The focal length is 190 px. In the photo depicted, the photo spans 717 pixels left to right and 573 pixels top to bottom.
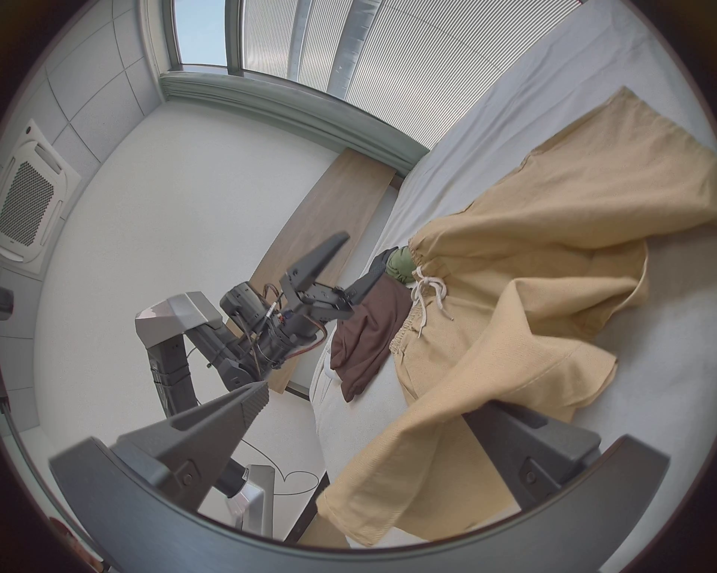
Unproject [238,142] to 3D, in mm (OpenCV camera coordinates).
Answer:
(-853, -1034, 1040)

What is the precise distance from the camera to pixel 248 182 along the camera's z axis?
3.318 ft

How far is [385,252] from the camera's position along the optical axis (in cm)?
58.6

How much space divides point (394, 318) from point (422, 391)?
0.195m

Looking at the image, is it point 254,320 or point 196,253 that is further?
point 196,253

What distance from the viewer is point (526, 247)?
15.1cm

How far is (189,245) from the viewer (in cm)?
85.2

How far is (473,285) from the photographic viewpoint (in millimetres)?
222

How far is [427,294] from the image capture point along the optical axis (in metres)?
0.326

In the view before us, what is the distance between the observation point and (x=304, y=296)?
0.665 ft

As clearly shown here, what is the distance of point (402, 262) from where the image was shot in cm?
45.8

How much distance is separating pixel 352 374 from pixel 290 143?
1518 millimetres

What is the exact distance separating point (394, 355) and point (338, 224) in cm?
87.4

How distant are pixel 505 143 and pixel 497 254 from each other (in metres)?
0.314

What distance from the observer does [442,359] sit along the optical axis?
0.757 feet

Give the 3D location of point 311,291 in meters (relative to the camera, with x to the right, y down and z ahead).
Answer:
(-0.054, 0.005, 0.222)

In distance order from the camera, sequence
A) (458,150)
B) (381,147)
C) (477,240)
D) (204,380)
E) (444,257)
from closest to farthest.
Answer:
(477,240), (444,257), (458,150), (204,380), (381,147)

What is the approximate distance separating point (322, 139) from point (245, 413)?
1.581 metres

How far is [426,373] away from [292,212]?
3.541 ft

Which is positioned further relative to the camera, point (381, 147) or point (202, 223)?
point (381, 147)

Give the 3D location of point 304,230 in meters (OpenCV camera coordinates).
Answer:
(-0.283, -0.301, 0.991)

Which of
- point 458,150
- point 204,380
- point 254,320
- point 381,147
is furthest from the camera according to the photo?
point 381,147

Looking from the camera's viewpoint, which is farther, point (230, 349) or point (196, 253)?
point (196, 253)
